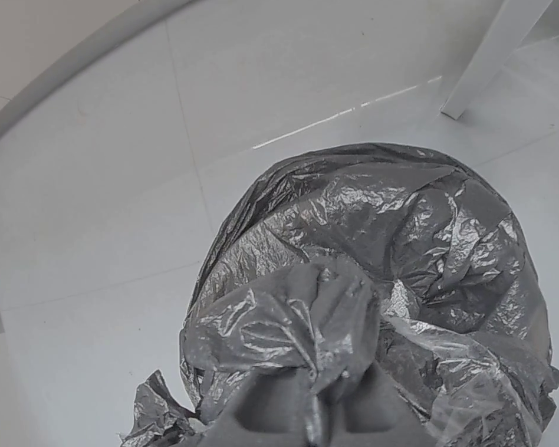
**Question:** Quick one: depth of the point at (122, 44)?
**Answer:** About 52.2 centimeters.

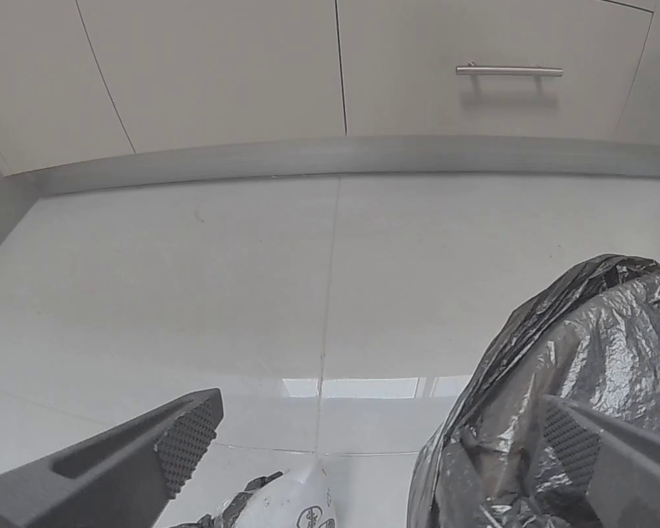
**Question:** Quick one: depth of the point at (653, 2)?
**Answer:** About 25.1 centimeters.

